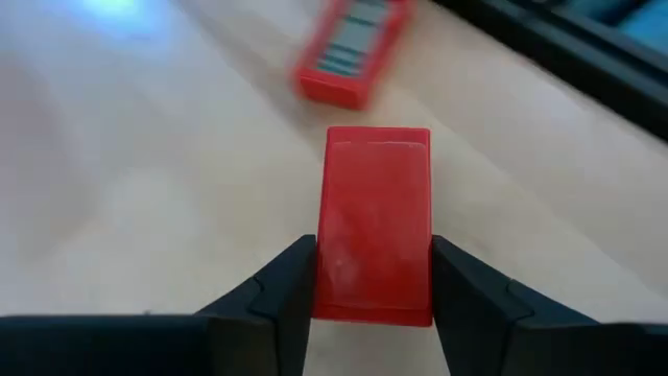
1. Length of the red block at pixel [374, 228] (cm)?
around 5.9 cm
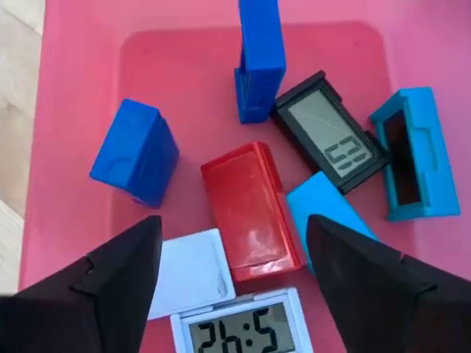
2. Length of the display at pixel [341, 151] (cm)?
around 6.1 cm
